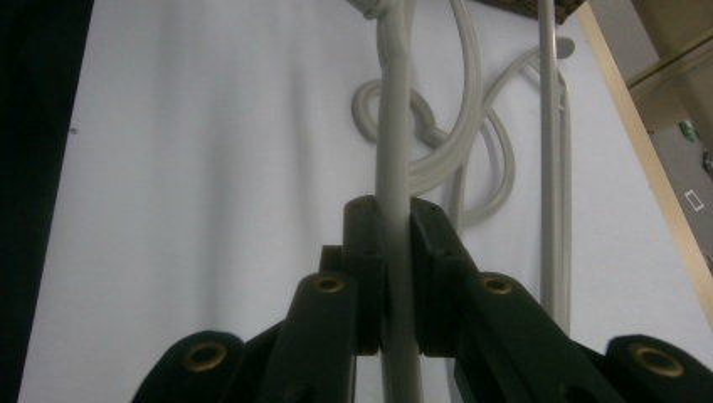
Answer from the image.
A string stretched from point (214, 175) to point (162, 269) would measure 0.057 meters.
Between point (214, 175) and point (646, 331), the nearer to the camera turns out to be point (214, 175).
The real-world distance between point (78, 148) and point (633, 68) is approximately 2.282 meters.
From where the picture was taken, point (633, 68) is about 1.781 meters away.
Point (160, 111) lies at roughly 0.203 meters from the camera.
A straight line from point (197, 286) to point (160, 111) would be 0.100 meters long.
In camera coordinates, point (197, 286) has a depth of 0.180 meters.
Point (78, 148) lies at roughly 0.180 meters from the camera.
